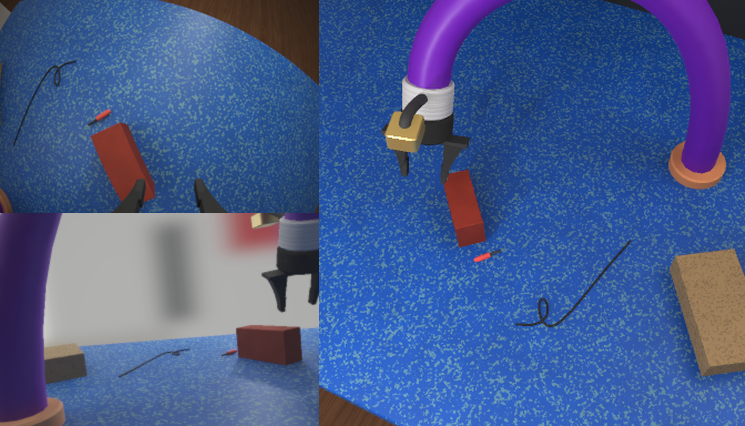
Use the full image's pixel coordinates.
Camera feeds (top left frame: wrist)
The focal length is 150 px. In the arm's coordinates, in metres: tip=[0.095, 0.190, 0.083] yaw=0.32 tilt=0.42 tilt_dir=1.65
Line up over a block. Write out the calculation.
Block: pixel (122, 160)
Spot straight below the gripper: (164, 165)
Gap right in the image ≈ -0.053 m
Gap up in the image ≈ 0.018 m
Image right, in the arm's axes = (cos(yaw), sin(yaw)) = (cos(0.32), sin(0.32)) = (0.949, 0.315)
Image up, in the arm's axes = (-sin(yaw), cos(yaw)) = (-0.315, 0.949)
Move = gap right × image right + gap up × image up = -0.053 × (0.949, 0.315) + 0.018 × (-0.315, 0.949) = (-0.056, 0.000) m
New position = tip + move = (0.095, 0.190) + (-0.056, 0.000) = (0.039, 0.190) m
Distance to move = √((-0.056)² + 0.000²) = 0.056 m
Lined up before the move (within 0.02 m)? 0.056 ≥ 0.02, so no
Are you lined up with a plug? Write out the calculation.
Plug: pixel (100, 116)
Spot straight below the gripper: (164, 165)
Gap right in the image ≈ -0.097 m
Gap up in the image ≈ 0.074 m
Image right, in the arm's axes = (cos(yaw), sin(yaw)) = (cos(0.32), sin(0.32)) = (0.949, 0.315)
Image up, in the arm's axes = (-sin(yaw), cos(yaw)) = (-0.315, 0.949)
Move = gap right × image right + gap up × image up = -0.097 × (0.949, 0.315) + 0.074 × (-0.315, 0.949) = (-0.115, 0.040) m
New position = tip + move = (0.095, 0.190) + (-0.115, 0.040) = (-0.020, 0.230) m
Distance to move = √((-0.115)² + 0.040²) = 0.122 m
Lined up (within 0.02 m)? 0.122 ≥ 0.02, so no
